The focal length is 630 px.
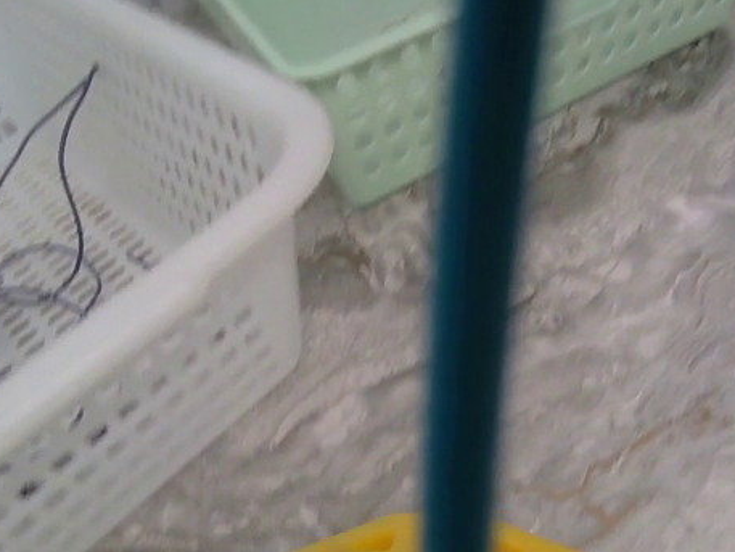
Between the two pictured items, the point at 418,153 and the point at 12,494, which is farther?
the point at 418,153

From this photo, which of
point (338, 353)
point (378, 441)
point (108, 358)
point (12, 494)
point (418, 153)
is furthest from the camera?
point (418, 153)

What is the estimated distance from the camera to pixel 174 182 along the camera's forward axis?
0.954ft

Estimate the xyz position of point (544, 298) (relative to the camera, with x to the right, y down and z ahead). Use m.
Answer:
(0.072, 0.009, 0.250)

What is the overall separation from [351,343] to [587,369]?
0.09 m

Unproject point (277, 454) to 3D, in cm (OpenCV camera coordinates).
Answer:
(-3.3, 6.6, 23.4)

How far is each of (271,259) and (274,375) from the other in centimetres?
6.2

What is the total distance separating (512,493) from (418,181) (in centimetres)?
16.6

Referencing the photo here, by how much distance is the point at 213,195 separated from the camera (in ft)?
0.86

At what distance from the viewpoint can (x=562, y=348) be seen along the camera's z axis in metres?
0.23

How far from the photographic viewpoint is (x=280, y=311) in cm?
21.2

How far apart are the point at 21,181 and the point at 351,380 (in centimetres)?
26.6

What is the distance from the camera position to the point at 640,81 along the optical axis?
12.83 inches

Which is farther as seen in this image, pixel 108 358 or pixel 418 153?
pixel 418 153

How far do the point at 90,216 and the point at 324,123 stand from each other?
0.22 m

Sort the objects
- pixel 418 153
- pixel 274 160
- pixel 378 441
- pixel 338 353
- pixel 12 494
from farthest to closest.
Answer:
1. pixel 418 153
2. pixel 338 353
3. pixel 378 441
4. pixel 274 160
5. pixel 12 494

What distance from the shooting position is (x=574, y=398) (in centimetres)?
21.8

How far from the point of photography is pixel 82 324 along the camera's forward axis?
0.484 ft

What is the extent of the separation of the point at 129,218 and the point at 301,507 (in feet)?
0.64

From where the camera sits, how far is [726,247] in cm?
24.4

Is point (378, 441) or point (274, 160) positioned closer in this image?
point (274, 160)

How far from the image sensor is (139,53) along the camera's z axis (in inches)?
10.04

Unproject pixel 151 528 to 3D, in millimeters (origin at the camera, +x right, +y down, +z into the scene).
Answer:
(-77, 90, 227)
